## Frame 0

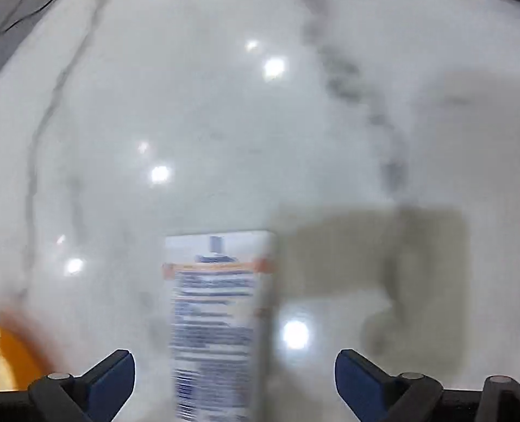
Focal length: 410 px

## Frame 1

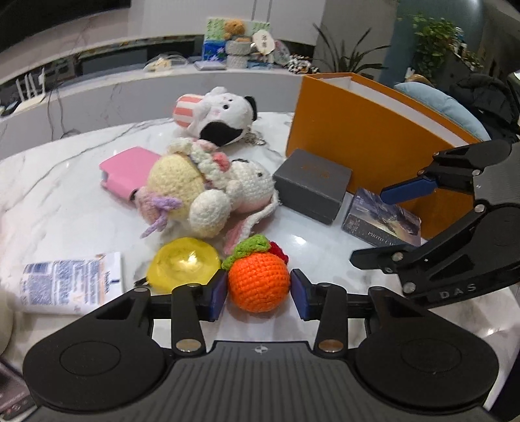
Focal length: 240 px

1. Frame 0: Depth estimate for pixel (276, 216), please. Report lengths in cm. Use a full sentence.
Relative to the camera, pixel (276, 216) sits at a depth of 20.6 cm.
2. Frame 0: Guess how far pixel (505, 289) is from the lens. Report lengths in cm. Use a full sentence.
Seen from the camera, pixel (505, 289) lies at a depth of 16.6 cm.
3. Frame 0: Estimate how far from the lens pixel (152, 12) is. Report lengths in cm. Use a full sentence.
From where the picture was taken, pixel (152, 12) is about 24.2 cm away.
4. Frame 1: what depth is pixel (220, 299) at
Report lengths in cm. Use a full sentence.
The camera's distance to pixel (220, 299) comes out to 11.8 cm.
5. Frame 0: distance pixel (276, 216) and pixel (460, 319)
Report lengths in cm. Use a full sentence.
Measured point to point, pixel (276, 216) and pixel (460, 319) are 10.5 cm apart.
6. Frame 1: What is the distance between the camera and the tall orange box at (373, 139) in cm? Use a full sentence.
The tall orange box at (373, 139) lies at roughly 23.6 cm from the camera.
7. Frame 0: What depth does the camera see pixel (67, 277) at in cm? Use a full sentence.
The camera depth at pixel (67, 277) is 25.0 cm.
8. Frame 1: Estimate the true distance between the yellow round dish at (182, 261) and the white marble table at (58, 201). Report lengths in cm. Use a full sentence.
The estimated distance from the white marble table at (58, 201) to the yellow round dish at (182, 261) is 19.2 cm.
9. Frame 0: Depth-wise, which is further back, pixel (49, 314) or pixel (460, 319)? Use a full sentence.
Of pixel (49, 314) and pixel (460, 319), the one with the larger depth is pixel (49, 314).
